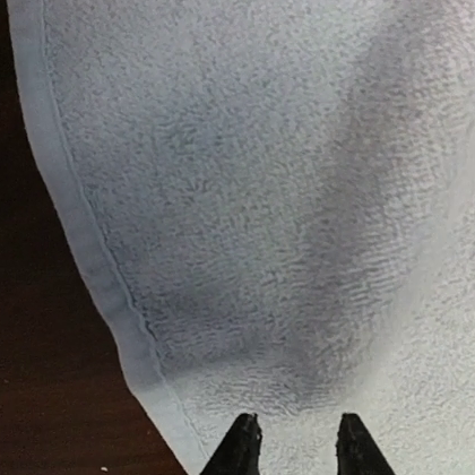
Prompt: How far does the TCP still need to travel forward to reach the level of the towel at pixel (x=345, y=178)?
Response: About 37 millimeters

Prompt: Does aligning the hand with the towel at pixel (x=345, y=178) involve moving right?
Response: Yes

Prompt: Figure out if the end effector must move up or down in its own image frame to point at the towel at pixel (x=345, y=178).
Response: Up

